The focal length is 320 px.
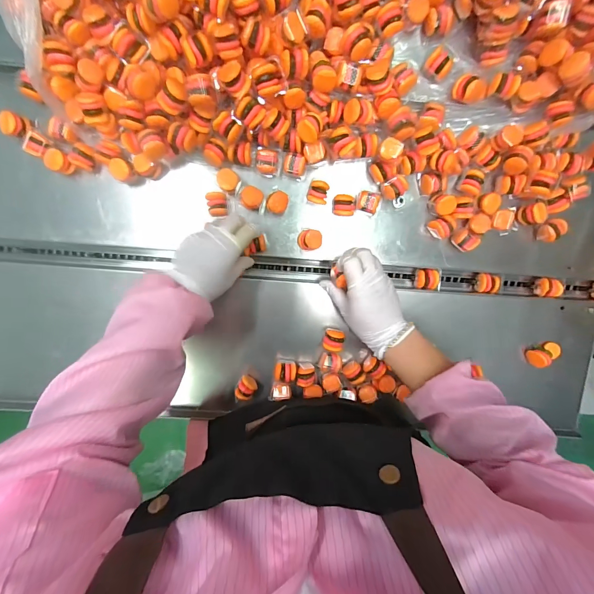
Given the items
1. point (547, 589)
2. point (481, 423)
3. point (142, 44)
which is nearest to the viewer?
point (547, 589)

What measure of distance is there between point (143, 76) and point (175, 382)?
0.362 meters

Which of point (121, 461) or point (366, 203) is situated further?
point (366, 203)

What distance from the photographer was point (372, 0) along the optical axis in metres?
0.402

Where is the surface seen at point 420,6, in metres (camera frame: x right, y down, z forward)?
(0.156, -0.365, 0.404)

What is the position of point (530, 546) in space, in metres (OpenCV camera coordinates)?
(0.134, 0.143, 0.184)

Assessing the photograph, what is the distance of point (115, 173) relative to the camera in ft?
1.417

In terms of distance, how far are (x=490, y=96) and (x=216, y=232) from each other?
16.46 inches

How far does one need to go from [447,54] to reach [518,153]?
159mm

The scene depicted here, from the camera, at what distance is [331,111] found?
0.429 m

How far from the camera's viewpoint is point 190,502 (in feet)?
0.766

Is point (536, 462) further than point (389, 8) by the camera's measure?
No

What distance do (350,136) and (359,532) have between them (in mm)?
420

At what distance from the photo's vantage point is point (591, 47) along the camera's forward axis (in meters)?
0.378

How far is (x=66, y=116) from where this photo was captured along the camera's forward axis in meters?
0.420

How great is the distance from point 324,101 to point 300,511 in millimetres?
454

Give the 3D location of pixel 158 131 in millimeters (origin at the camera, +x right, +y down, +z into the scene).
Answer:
(-179, -214, 415)

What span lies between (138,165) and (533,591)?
54.9cm

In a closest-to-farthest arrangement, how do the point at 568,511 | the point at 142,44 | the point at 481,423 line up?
the point at 568,511 < the point at 481,423 < the point at 142,44

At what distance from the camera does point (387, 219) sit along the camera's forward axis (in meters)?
0.497

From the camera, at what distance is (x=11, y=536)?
0.223 m

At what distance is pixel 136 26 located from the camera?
1.236 feet

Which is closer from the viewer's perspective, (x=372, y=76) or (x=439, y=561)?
(x=439, y=561)
